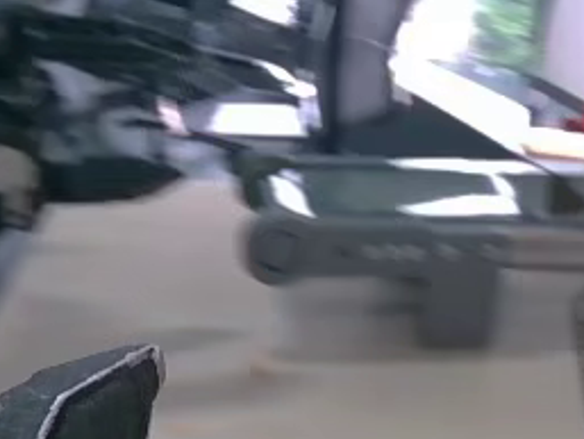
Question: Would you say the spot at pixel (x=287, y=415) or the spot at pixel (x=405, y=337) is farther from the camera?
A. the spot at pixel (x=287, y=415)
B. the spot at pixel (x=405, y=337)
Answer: B

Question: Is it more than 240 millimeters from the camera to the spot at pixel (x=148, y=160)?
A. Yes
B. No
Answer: A

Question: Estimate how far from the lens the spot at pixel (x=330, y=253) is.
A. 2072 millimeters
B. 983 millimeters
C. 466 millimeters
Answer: C

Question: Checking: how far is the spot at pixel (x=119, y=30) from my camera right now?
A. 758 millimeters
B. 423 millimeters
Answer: B

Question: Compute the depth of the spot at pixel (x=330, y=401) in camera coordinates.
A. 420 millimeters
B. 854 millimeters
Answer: A

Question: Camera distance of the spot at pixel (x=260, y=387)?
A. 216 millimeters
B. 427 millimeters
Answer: B

